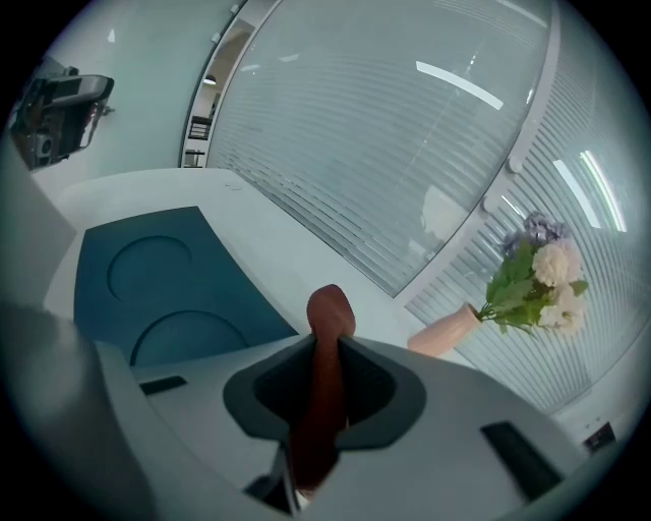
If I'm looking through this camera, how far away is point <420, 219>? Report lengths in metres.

Depth: 0.287 metres.

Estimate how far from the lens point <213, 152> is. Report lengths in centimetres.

Estimated at 59.5 centimetres.

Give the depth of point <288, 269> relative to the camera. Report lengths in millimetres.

Roughly 271 millimetres from the viewpoint.

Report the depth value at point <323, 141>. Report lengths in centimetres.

Somewhere near 33.9 centimetres.

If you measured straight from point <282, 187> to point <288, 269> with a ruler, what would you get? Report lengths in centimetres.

I'd say 30.8 centimetres.

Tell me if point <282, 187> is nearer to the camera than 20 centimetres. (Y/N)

N

